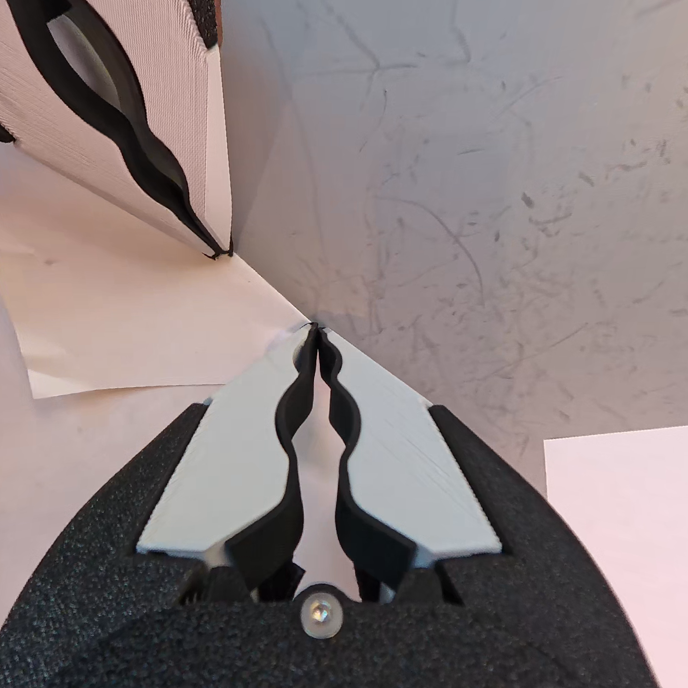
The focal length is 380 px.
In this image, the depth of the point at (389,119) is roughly 15.0 cm.
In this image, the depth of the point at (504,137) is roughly 15.0 cm.
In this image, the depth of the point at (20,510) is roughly 15.8 cm.
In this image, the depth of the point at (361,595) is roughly 15.8 cm.
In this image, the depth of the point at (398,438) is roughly 8.6 cm.
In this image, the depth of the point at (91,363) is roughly 15.5 cm.
